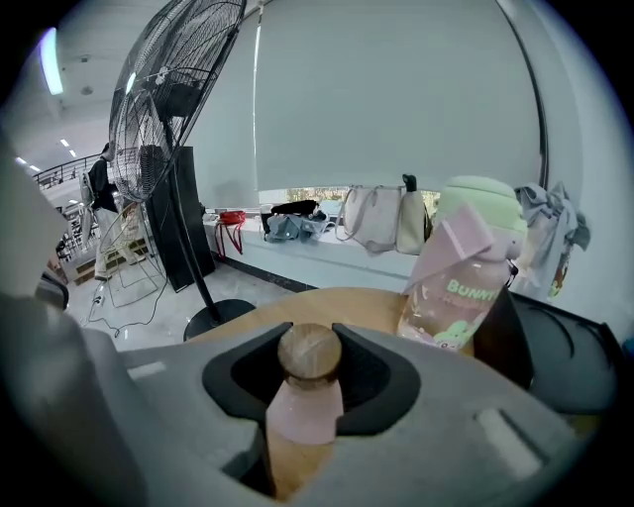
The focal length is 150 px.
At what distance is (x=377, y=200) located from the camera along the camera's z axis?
50.5 cm

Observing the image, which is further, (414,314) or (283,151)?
(283,151)

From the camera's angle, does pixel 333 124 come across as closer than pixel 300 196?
Yes

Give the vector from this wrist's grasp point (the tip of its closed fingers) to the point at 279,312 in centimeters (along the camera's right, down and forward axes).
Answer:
(-4.4, 3.9, 10.4)

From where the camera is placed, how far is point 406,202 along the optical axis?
432mm

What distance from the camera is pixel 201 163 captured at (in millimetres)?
1233

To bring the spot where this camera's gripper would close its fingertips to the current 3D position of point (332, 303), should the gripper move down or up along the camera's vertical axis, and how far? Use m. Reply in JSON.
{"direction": "down", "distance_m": 0.028}

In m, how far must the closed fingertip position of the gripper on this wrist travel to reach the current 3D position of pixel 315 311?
0.11

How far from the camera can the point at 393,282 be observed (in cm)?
58.4

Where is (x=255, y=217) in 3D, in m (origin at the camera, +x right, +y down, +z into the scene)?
(-0.500, -0.284, 1.209)

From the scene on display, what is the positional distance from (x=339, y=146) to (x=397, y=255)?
0.60 meters

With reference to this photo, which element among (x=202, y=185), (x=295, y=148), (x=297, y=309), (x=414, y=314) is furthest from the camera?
(x=202, y=185)

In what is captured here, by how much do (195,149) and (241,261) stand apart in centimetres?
142.6

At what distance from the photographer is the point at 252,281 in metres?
1.04

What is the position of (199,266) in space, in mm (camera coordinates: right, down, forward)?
(-934, 132, 1049)

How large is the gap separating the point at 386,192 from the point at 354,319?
455 mm

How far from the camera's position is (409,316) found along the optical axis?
5.03 inches

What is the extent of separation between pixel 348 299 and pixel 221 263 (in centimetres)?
143.4

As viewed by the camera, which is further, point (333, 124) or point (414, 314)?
point (333, 124)

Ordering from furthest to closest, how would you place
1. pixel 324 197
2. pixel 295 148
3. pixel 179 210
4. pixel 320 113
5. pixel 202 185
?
pixel 202 185, pixel 324 197, pixel 295 148, pixel 320 113, pixel 179 210

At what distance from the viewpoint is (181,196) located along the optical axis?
32.78 inches

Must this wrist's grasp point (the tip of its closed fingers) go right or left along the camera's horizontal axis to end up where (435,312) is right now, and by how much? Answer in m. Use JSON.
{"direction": "right", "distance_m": 0.105}

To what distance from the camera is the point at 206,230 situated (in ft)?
4.00

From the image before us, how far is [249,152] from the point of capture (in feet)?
2.99

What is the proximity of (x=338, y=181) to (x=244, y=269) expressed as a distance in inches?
37.36

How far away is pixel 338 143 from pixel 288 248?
0.60 m

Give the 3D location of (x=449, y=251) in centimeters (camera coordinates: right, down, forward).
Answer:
(8.9, 0.0, 7.9)
